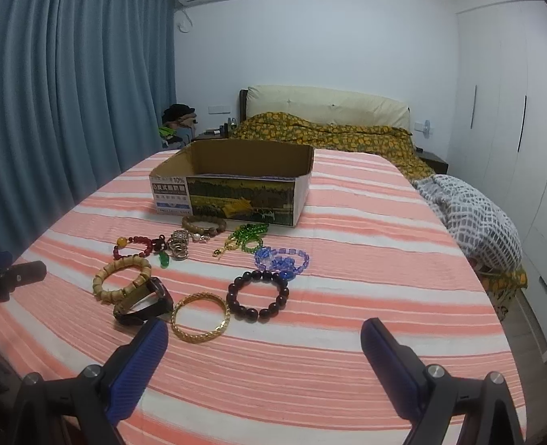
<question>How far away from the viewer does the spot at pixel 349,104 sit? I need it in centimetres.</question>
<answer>214 centimetres</answer>
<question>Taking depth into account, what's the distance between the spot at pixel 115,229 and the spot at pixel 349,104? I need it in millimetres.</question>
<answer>2343 millimetres</answer>
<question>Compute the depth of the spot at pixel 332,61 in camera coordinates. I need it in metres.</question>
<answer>2.07 metres</answer>
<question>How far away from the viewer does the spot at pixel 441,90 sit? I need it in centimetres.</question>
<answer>198 centimetres</answer>
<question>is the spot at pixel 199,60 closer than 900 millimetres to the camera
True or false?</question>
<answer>false</answer>
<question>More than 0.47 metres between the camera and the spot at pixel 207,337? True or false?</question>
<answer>false</answer>
